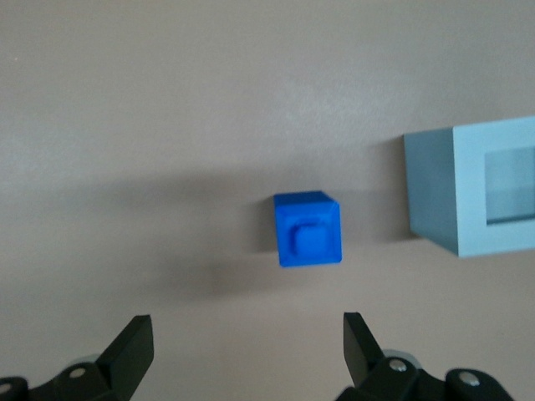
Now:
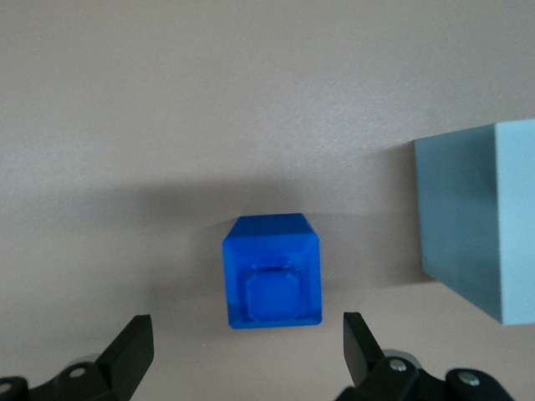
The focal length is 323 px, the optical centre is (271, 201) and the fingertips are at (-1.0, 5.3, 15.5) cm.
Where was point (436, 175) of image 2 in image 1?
[418, 161]
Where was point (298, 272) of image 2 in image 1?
[327, 227]
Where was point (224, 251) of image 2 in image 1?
[276, 215]
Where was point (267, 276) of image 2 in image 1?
[307, 230]
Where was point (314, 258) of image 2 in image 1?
[337, 218]
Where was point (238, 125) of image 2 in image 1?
[273, 126]
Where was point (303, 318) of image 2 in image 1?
[330, 257]
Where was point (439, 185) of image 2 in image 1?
[420, 168]
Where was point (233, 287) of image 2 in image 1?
[284, 239]
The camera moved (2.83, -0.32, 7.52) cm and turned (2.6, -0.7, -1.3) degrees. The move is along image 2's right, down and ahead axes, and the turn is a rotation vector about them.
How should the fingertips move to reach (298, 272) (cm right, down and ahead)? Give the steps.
In image 1: (327, 227)
Lens distortion: small
Without the rotation = (327, 227) rotated by (-2.6, 0.7, 1.3) degrees = (331, 243)
Disparity in x = 331 - 298 = 33 px
Pixels from centre = 331 - 271 = 60 px
Depth = (focal length × move right - pixels from centre × move ahead) / disparity = (323 × 2.83 - 60 × 7.52) / 33 = (914.09 - 451.2) / 33 = 462.89 / 33 = 14.0 cm
Right of the camera = (x - centre x) × depth / focal length = (298 - 271) × 14.0 / 323 = 1.2 cm
Down from the camera = (y - centre y) × depth / focal length = (272 - 201) × 14.0 / 323 = 3.1 cm
From the fingertips = (right, down, depth) - fingertips = (1.2, 3.1, 14.0) - (-1.0, 5.3, 15.5) = (2.2, -2.2, -1.5) cm
Between the fingers? no
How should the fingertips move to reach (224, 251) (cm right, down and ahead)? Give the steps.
In image 1: (276, 215)
Lens distortion: small
Without the rotation = (276, 215) rotated by (-2.6, 0.7, 1.3) degrees = (279, 230)
Disparity in x = 279 - 224 = 55 px
Pixels from centre = 279 - 271 = 8 px
Depth = (focal length × move right - pixels from centre × move ahead) / disparity = (323 × 2.83 - 8 × 7.52) / 55 = (914.09 - 60.16) / 55 = 853.93 / 55 = 15.5 cm
Right of the camera = (x - centre x) × depth / focal length = (224 - 271) × 15.5 / 323 = -2.3 cm
Down from the camera = (y - centre y) × depth / focal length = (251 - 201) × 15.5 / 323 = 2.4 cm
From the fingertips = (right, down, depth) - fingertips = (-2.3, 2.4, 15.5) - (-1.0, 5.3, 15.5) = (-1.3, -2.9, 0.0) cm
Between the fingers? no
